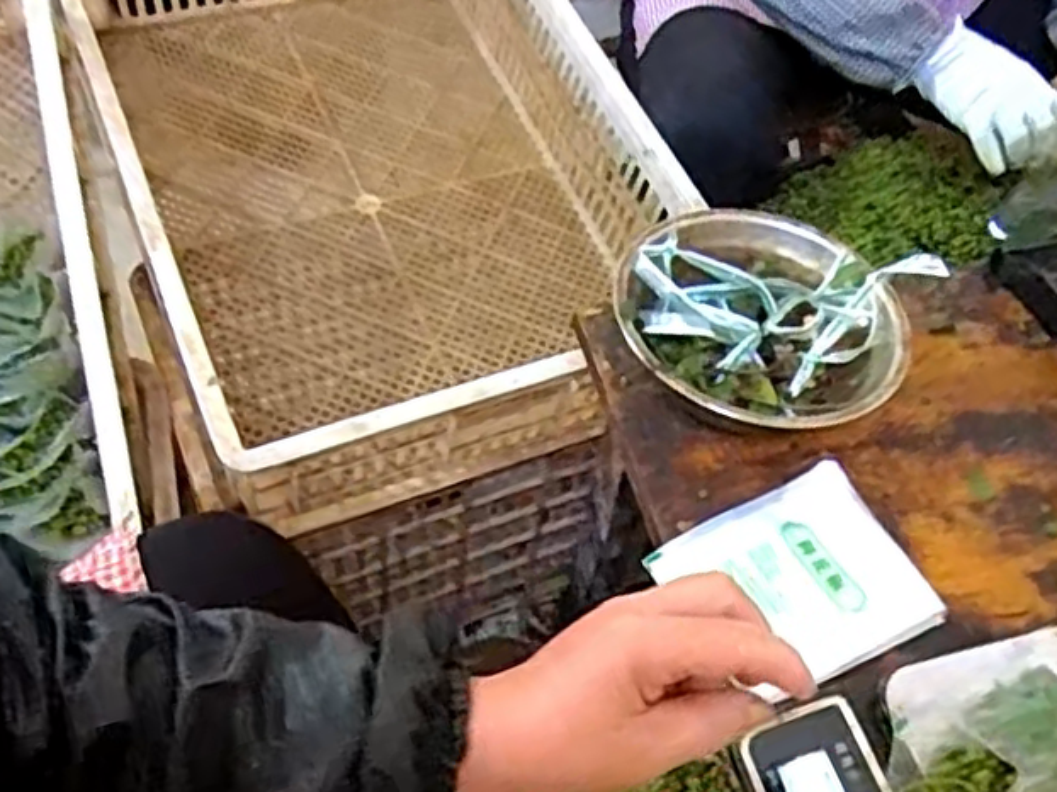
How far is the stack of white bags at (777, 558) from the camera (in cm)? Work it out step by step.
Edges: (656, 584), (852, 483)
Actual size ~ 13.0 cm
Size in the image = sqrt((852 - 656)**2 + (584 - 483)**2) = 220 px
Focal length ~ 1000 px
Distance from the camera = focal length * actual size / size in the image = 1000 * 13.0 / 220 = 59.1 cm
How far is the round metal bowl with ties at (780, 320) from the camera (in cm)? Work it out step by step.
Edges: (612, 288), (909, 362)
Actual size ~ 20.5 cm
Size in the image = sqrt((909 - 612)**2 + (362 - 288)**2) = 306 px
Distance from the camera = focal length * actual size / size in the image = 1000 * 20.5 / 306 = 67.0 cm
